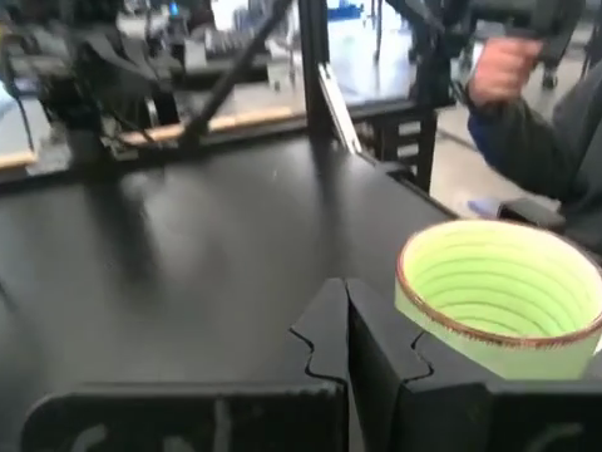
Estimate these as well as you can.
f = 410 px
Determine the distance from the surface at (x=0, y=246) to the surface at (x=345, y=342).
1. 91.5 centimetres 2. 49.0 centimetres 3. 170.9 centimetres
2
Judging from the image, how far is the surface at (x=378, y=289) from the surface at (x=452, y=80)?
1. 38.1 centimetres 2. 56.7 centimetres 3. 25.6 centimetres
2
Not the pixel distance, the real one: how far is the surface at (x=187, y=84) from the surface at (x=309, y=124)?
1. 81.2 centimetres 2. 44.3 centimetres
2
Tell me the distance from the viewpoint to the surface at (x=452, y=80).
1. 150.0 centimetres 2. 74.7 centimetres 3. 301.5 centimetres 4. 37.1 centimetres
2
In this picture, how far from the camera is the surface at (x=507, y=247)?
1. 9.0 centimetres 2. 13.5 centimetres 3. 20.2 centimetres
3
